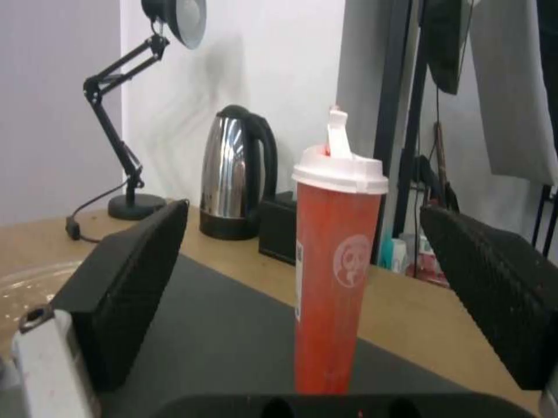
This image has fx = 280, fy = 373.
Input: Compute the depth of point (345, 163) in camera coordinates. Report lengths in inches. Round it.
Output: 9
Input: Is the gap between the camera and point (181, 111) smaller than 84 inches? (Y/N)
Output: Y
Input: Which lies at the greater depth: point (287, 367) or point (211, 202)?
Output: point (211, 202)
